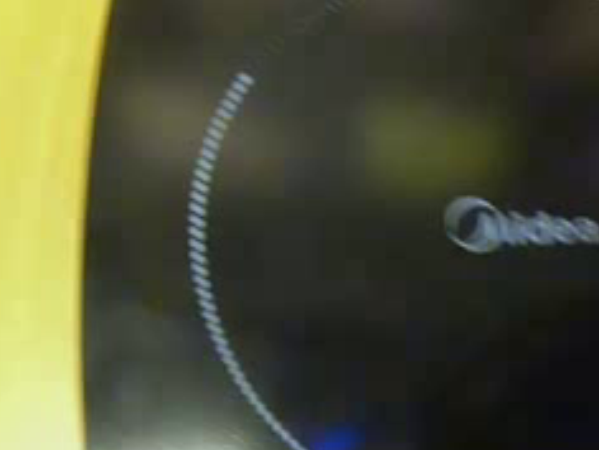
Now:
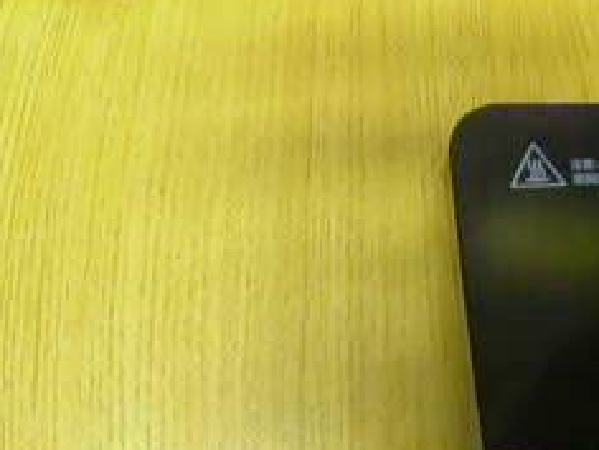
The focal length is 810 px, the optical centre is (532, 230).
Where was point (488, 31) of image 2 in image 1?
out of view
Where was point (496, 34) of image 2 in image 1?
out of view
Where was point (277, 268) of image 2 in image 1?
[23, 47]
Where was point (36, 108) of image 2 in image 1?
out of view
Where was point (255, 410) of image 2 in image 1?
out of view
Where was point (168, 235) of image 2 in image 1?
out of view
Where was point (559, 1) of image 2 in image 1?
out of view
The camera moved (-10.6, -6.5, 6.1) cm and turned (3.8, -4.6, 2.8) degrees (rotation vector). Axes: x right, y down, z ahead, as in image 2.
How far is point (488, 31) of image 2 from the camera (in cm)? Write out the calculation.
In image 1: out of view, so can't triangulate
Depth by eye ~ 26.9 cm
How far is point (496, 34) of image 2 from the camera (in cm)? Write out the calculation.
In image 1: out of view, so can't triangulate
Depth by eye ~ 26.9 cm
